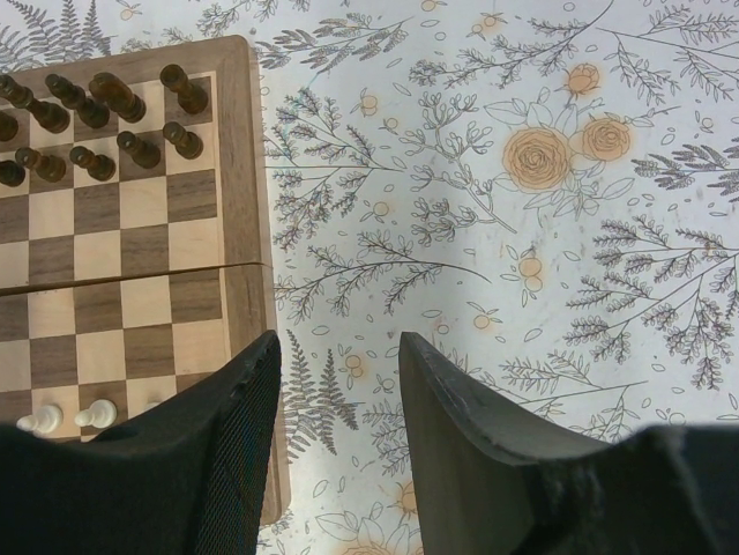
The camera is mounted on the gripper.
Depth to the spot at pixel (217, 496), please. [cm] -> 7.3 centimeters.
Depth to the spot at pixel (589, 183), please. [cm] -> 30.0 centimeters.
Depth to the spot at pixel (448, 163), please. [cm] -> 30.8 centimeters.
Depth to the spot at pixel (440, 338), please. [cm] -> 29.5 centimeters.
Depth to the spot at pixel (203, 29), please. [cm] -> 33.4 centimeters.
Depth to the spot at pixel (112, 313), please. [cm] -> 28.6 centimeters.
